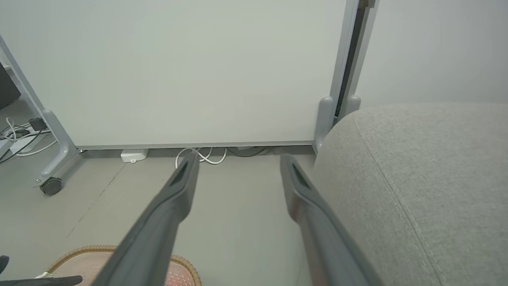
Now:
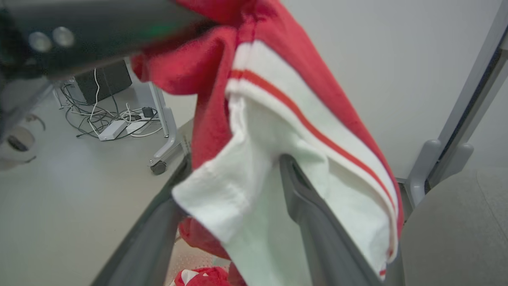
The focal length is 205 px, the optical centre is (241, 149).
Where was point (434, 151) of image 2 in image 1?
[329, 108]
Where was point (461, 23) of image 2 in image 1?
out of view
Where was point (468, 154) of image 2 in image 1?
[357, 105]
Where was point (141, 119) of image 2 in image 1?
[30, 133]
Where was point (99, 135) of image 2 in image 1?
out of view
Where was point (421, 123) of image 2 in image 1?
[312, 82]
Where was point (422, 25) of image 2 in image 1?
out of view
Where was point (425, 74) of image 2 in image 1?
[304, 32]
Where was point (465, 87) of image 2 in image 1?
[341, 41]
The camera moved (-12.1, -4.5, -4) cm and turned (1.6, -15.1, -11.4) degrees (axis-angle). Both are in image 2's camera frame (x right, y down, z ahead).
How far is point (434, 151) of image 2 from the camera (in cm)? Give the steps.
Match in image 1: (329, 108)
Lens distortion: too large to triangulate
Depth by eye ≈ 58.1 cm
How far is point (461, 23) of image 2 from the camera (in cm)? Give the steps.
Match in image 1: out of view, so can't triangulate
Depth by eye ≈ 41.5 cm
